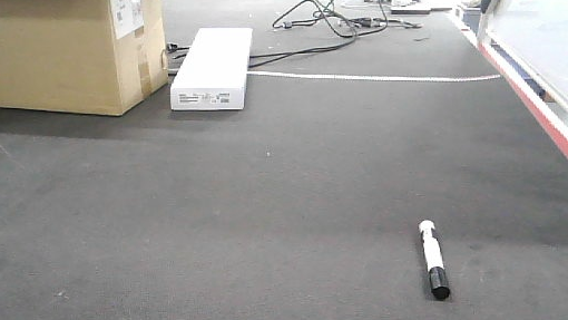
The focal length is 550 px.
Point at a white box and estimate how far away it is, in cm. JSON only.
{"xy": [209, 84], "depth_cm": 104.2}
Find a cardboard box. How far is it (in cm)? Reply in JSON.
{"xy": [72, 48], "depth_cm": 96.6}
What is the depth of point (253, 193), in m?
0.747
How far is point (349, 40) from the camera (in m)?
1.609
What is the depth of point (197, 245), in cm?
62.8
